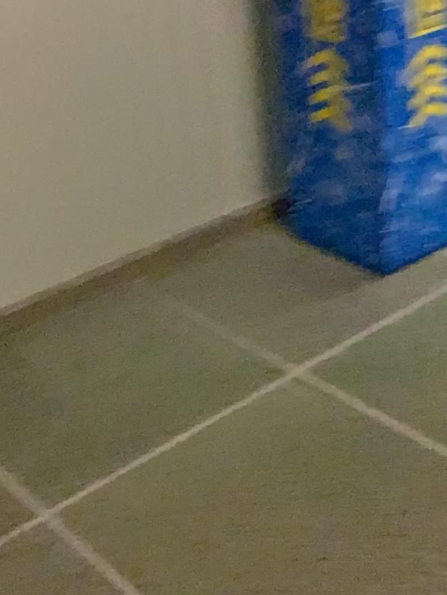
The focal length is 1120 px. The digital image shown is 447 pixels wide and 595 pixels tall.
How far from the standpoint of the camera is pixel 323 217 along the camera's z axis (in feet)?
9.77

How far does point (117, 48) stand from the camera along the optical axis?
111 inches

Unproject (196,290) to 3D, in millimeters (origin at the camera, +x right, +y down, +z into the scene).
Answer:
(-71, -18, 2937)

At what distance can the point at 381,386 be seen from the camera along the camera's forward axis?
2.48 m

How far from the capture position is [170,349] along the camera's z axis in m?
2.70

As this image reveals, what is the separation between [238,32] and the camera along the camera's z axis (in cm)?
291

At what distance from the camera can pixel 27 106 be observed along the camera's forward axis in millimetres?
2676

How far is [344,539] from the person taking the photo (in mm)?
2070

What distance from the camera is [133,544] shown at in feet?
6.94

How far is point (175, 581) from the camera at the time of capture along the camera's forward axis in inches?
79.4
